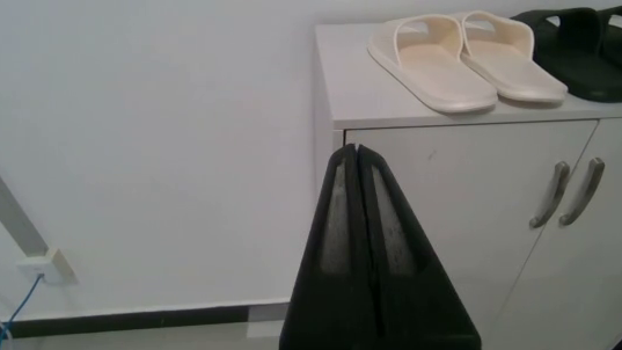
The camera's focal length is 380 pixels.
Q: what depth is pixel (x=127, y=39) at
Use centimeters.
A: 41.7 cm
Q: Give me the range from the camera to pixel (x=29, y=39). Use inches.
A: 16.2 in
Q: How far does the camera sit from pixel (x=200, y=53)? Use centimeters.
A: 43.0 cm
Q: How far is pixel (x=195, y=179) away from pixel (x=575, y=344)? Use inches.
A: 22.2 in
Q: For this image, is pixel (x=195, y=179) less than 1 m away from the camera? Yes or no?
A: yes
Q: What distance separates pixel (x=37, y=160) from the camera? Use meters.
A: 0.494 m
